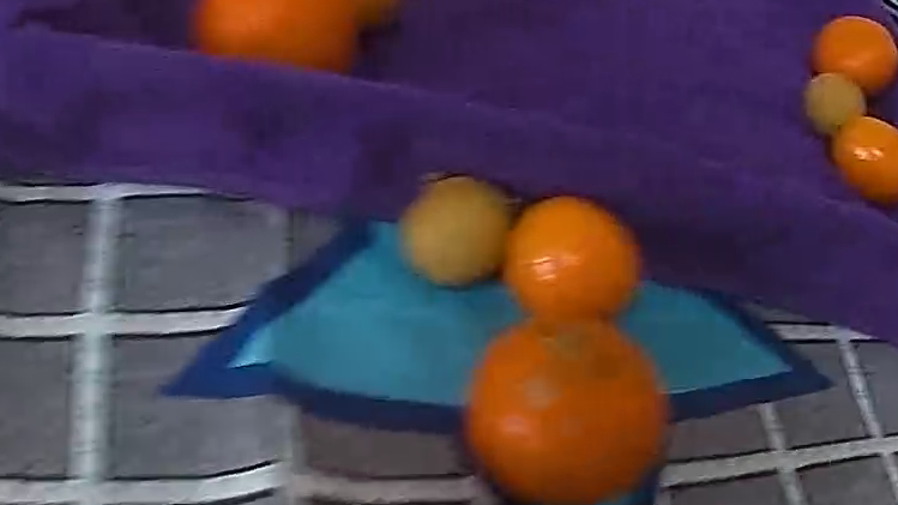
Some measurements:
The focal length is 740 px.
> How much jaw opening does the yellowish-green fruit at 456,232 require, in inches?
Around 1.0 inches.
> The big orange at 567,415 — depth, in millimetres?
Around 137 millimetres.
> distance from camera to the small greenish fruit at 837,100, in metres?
Around 0.244 metres.
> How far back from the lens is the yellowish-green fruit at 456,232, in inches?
Around 6.6 inches.
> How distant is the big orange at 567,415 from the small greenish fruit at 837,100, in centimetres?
Around 20.3 centimetres.
